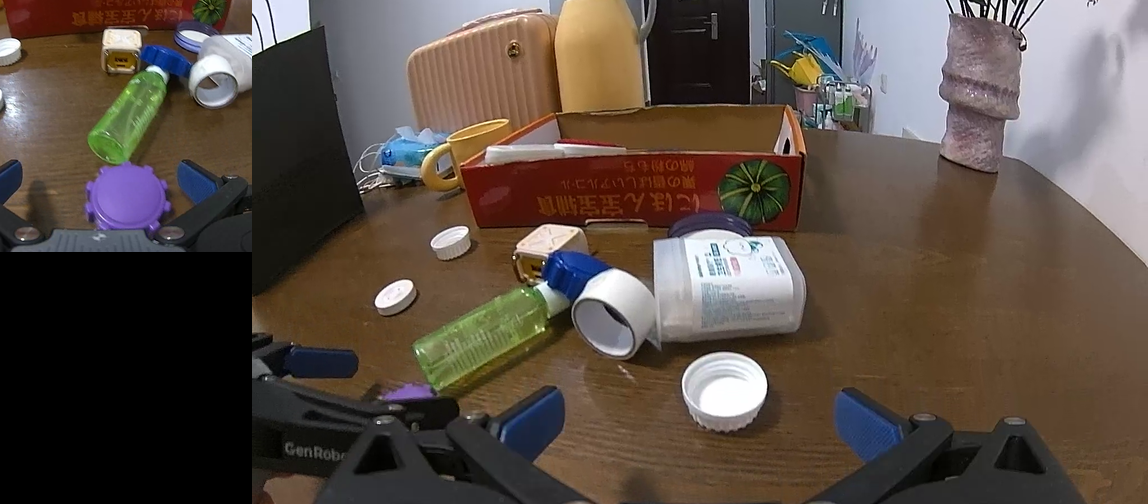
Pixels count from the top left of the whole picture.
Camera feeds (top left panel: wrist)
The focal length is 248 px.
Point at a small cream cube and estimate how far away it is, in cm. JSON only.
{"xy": [121, 50], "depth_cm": 24.1}
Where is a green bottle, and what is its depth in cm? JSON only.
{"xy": [129, 117], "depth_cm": 17.7}
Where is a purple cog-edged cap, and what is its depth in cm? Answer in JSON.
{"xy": [126, 199], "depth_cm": 12.4}
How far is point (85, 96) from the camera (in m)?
0.23
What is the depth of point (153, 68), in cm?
22.0
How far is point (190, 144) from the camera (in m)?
0.19
